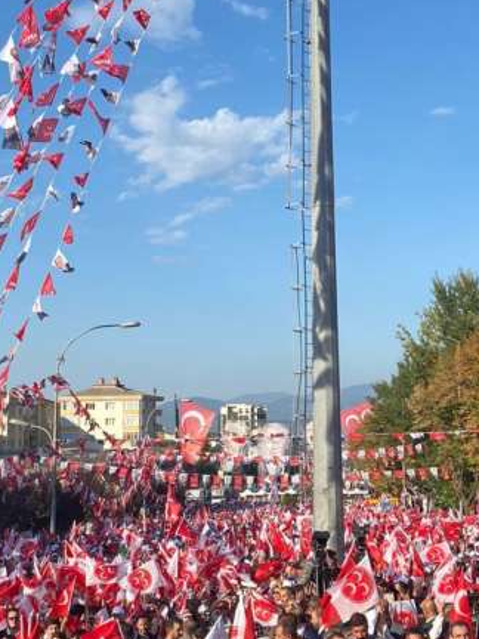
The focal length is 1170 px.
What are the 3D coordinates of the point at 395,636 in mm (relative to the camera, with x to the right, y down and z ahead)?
(2058, 4188, 15282)

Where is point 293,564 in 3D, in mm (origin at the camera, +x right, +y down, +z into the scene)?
(1113, 5033, 23959)

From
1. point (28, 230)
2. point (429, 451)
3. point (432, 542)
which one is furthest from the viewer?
point (429, 451)

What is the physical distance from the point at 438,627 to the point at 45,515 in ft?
117

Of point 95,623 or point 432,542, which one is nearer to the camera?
point 95,623

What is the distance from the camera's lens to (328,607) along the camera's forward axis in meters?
14.8

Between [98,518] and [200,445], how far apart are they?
14.8m

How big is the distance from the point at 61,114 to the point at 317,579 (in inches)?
307

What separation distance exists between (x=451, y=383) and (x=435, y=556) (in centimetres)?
3878

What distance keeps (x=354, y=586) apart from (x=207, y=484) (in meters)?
53.2

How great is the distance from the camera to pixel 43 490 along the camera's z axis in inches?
1912

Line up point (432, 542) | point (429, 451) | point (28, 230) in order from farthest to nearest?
point (429, 451) > point (432, 542) > point (28, 230)

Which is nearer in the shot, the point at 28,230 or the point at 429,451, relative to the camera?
the point at 28,230

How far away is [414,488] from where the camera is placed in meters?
66.7

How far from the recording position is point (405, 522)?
3373 cm

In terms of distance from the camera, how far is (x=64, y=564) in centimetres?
2070

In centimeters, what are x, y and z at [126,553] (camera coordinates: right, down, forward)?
(-258, 537, 2693)

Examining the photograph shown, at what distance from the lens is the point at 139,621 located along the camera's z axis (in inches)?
611

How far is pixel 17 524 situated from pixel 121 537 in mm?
13601

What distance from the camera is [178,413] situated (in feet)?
124

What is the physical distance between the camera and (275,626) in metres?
14.6

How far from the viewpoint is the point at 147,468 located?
45959 millimetres
